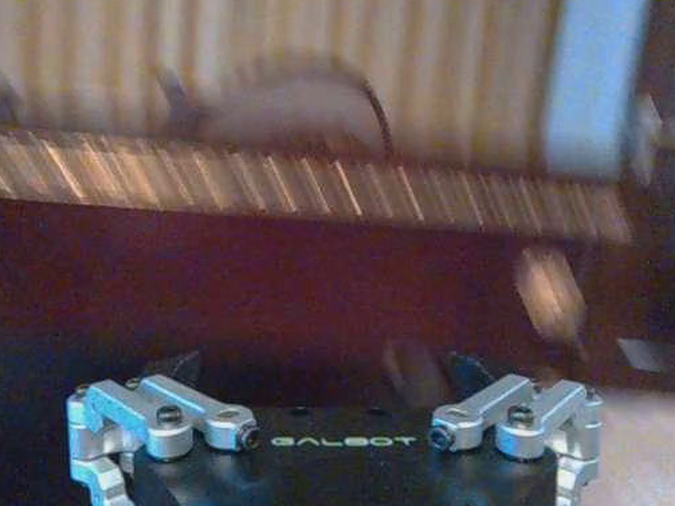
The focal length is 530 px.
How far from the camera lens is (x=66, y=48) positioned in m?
1.72

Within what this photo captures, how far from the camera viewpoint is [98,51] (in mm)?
1744

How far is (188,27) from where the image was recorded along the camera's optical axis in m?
1.76

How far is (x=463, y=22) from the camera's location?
1.90 metres

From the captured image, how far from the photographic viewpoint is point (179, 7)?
1.74 meters

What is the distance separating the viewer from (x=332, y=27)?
6.050ft

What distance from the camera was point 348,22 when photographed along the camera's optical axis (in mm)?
1848

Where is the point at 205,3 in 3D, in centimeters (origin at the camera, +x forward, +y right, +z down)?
(174.8, -45.0, -85.8)

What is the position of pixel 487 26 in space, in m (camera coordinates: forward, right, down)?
(1.913, 0.543, -0.822)

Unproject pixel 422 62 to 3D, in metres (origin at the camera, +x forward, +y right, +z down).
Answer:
(1.922, 0.307, -0.697)

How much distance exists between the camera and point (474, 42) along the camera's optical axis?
6.291 ft

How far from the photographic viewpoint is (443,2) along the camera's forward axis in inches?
73.98
